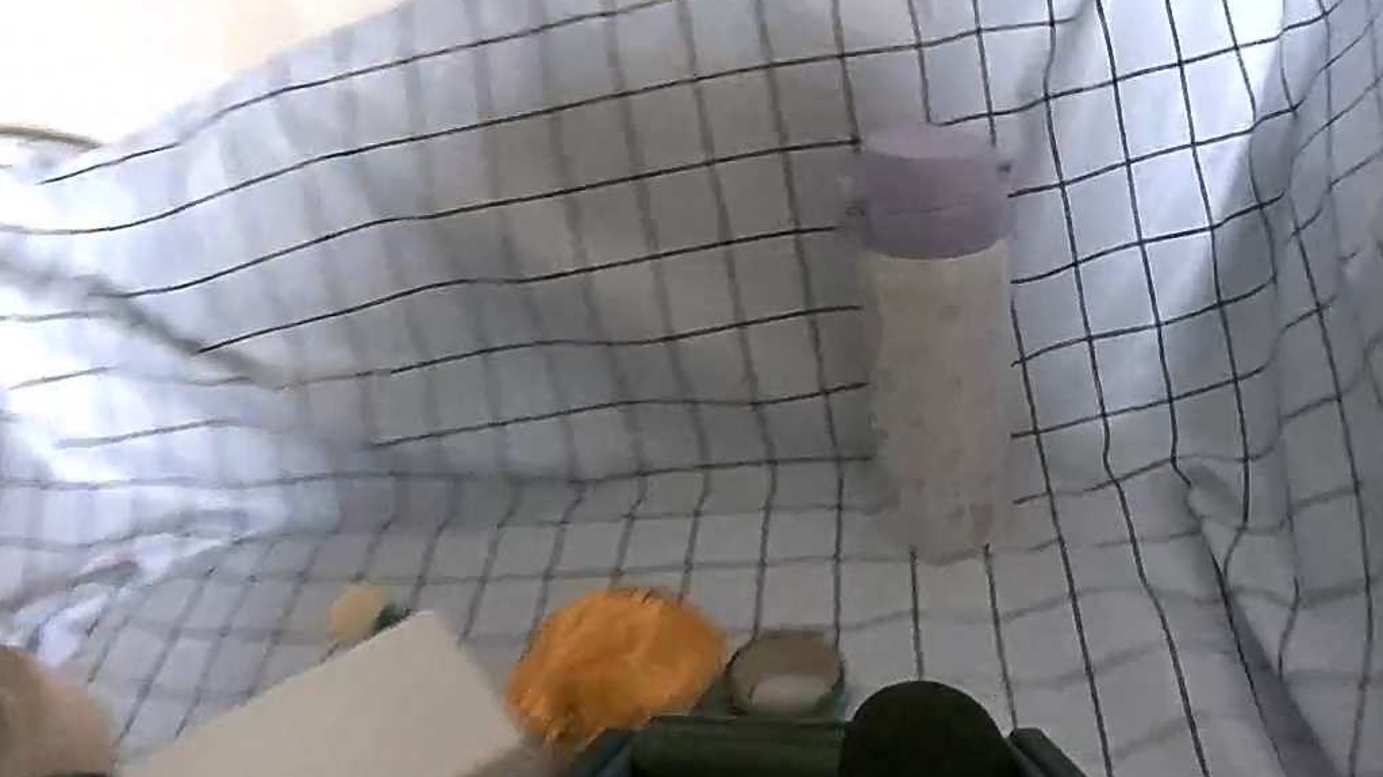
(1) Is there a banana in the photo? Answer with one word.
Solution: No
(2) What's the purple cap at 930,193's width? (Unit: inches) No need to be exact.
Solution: About 2 inches
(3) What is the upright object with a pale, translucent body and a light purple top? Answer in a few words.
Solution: A bottle with a lid
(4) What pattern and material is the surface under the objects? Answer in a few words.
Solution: White cloth with dark grid lines
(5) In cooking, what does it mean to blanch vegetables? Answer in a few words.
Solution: Boil briefly, then cool quickly
